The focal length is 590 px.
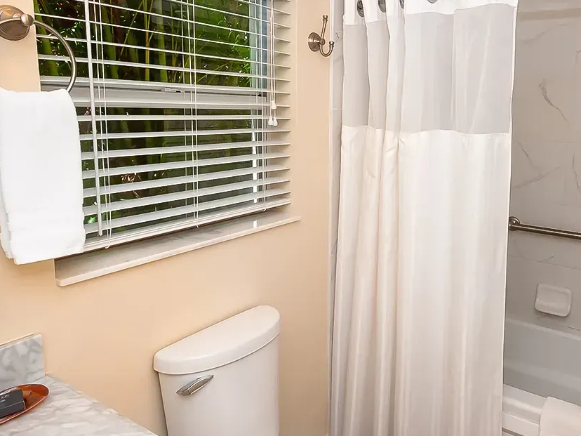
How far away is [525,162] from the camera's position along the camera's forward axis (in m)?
2.68

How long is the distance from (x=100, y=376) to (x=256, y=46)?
111 centimetres

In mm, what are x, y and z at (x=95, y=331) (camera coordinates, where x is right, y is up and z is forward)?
(-469, -281, 1495)

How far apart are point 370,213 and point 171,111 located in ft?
2.46

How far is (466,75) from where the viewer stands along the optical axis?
182cm

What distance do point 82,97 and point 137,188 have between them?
0.26 m

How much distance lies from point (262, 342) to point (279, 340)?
367 millimetres

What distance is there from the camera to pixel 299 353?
2205mm

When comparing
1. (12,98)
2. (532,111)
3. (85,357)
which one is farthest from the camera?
(532,111)

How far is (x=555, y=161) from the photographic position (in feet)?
8.46

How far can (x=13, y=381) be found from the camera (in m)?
1.32

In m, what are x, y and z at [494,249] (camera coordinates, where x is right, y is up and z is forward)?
(0.68, -0.10, 1.87)

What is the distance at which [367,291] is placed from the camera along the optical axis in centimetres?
215

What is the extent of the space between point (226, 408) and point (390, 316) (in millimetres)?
737

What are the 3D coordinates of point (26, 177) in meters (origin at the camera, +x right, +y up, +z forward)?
(-0.51, 0.07, 1.26)

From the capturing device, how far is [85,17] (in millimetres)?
1448

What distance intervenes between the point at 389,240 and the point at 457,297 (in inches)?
12.2

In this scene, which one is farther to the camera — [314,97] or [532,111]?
[532,111]

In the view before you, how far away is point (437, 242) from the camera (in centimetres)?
195

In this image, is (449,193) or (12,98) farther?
(449,193)

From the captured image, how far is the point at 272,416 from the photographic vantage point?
1.79 metres

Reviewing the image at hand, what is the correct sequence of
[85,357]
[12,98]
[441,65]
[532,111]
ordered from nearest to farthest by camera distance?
[12,98]
[85,357]
[441,65]
[532,111]

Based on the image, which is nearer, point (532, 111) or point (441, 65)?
point (441, 65)
